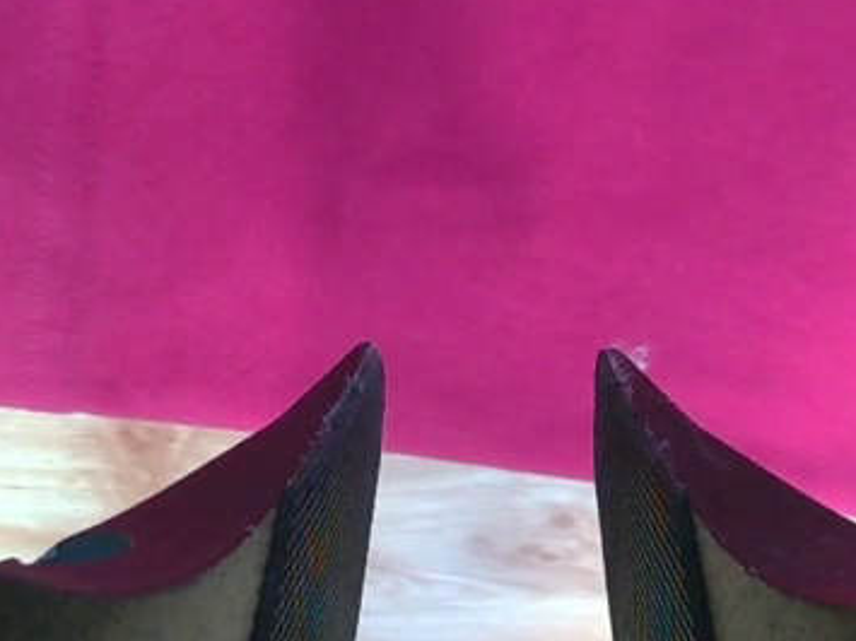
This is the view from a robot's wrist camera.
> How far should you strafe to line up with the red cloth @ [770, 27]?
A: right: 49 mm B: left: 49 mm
A: right: 49 mm
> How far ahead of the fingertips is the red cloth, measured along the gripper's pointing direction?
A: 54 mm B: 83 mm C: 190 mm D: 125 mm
A: 54 mm
